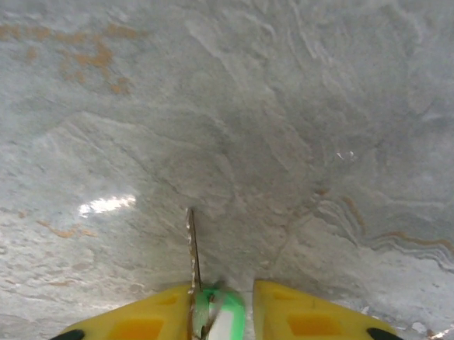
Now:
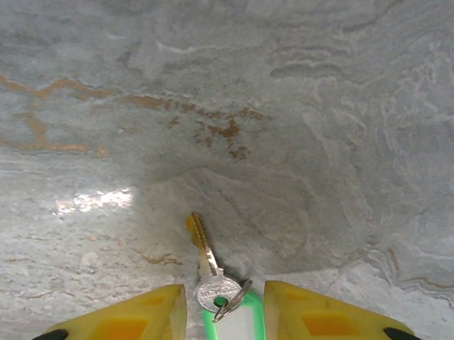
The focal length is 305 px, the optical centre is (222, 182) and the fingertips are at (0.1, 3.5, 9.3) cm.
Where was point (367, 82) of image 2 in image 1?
out of view
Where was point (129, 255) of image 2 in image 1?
[35, 229]
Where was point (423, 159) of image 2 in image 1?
[363, 67]
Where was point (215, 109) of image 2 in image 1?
[74, 30]
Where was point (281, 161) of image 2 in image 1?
[175, 91]
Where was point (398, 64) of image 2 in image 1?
out of view
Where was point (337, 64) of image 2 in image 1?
out of view
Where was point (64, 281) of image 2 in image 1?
out of view
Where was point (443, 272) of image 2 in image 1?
[423, 224]
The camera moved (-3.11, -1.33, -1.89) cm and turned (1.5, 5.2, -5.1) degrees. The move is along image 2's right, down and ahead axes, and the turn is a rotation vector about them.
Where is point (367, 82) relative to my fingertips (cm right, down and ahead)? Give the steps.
In image 1: out of view, so can't triangulate
Depth ≈ 7.6 cm
Right of the camera = (x - centre x) * depth / focal length = (367 - 222) * 7.6 / 305 = 3.6 cm
Down from the camera = (y - centre y) * depth / focal length = (82 - 182) * 7.6 / 305 = -2.5 cm
From the fingertips = (right, down, depth) - fingertips = (3.6, -2.5, 7.6) - (0.1, 3.5, 9.3) = (3.5, -6.0, -1.7) cm
Is that point where the fingertips would close? no
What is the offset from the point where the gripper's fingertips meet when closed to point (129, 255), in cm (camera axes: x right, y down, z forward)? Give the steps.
In image 1: (35, 229)
Lens distortion: small
Corrected for the turn = (35, 229) rotated by (-1.5, -5.2, 5.1) degrees = (-10, 221)
Parallax in x = -10 - 129 = -139 px
Pixels from centre = -10 - 222 = -232 px
Depth = (focal length * move right - pixels from centre * move ahead) / parallax = (305 * (-3.11) - (-232) * (-1.89)) / (-139) = (-948.55 - 438.48) / (-139) = -1387.03 / (-139) = 10.0 cm
Right of the camera = (x - centre x) * depth / focal length = (129 - 222) * 10.0 / 305 = -3.0 cm
Down from the camera = (y - centre y) * depth / focal length = (255 - 182) * 10.0 / 305 = 2.4 cm
From the fingertips = (right, down, depth) - fingertips = (-3.0, 2.4, 10.0) - (0.1, 3.5, 9.3) = (-3.1, -1.1, 0.7) cm
Is that point where the fingertips would close? maybe
